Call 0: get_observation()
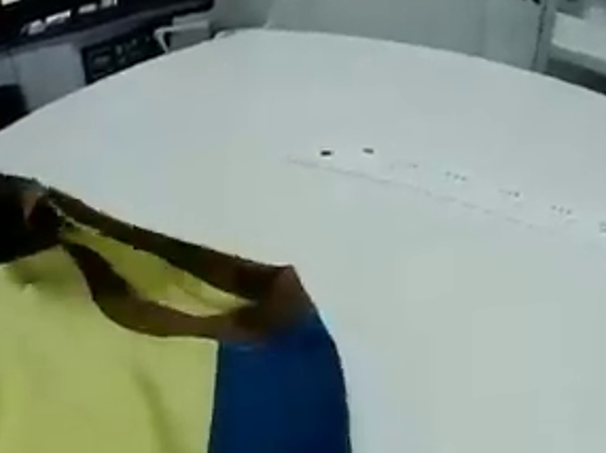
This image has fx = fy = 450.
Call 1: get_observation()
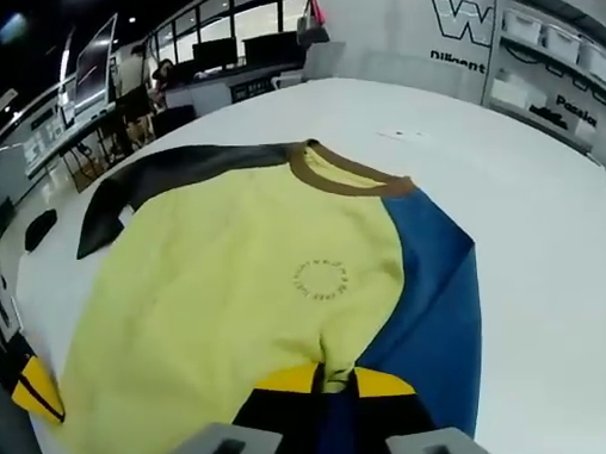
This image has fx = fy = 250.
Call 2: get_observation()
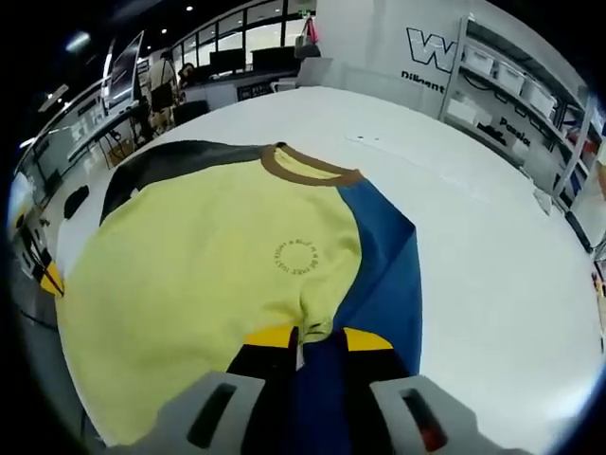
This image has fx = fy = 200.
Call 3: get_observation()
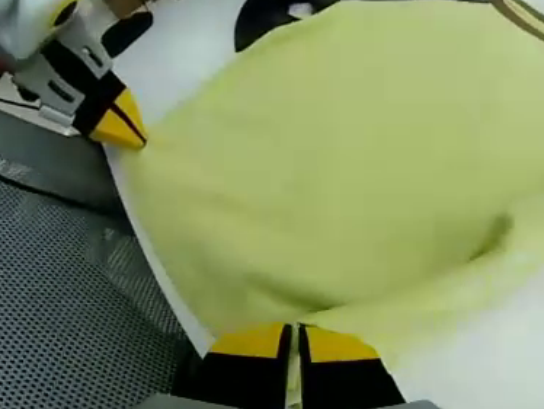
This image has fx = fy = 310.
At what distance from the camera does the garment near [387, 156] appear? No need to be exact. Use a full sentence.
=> The camera sees the garment near [387, 156] at a depth of 17 cm.
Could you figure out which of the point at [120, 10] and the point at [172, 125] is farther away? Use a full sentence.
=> Of the pair the point at [120, 10] and the point at [172, 125], the one farther out is the point at [120, 10].
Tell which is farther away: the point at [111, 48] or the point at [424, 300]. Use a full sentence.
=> Comparing the point at [424, 300] and the point at [111, 48], the more distant object is the point at [111, 48].
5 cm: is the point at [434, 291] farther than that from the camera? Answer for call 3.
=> yes
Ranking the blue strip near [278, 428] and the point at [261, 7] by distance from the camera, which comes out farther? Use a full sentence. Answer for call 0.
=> Comparing how far the blue strip near [278, 428] and the point at [261, 7] are from the camera, the farther is the point at [261, 7].
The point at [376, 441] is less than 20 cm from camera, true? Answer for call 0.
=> yes
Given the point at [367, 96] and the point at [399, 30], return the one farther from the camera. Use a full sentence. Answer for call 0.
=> For the point at [367, 96] versus the point at [399, 30], the deeper object is the point at [399, 30].
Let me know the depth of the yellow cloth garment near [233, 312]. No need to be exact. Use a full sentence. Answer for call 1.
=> Along the camera's viewing axis, the yellow cloth garment near [233, 312] is 14 cm out.
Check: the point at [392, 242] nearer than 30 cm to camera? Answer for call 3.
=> yes
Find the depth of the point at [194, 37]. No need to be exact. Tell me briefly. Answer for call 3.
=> The camera depth at the point at [194, 37] is 32 cm.
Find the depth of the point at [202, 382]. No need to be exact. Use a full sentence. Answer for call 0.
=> The estimated depth of the point at [202, 382] from the camera is 17 cm.
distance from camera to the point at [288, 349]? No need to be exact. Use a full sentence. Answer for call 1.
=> The estimated depth of the point at [288, 349] from the camera is 12 cm.
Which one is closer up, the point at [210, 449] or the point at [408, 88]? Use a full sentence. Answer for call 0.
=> The point at [210, 449] and the point at [408, 88] differ in depth, and the closer of them is the point at [210, 449].
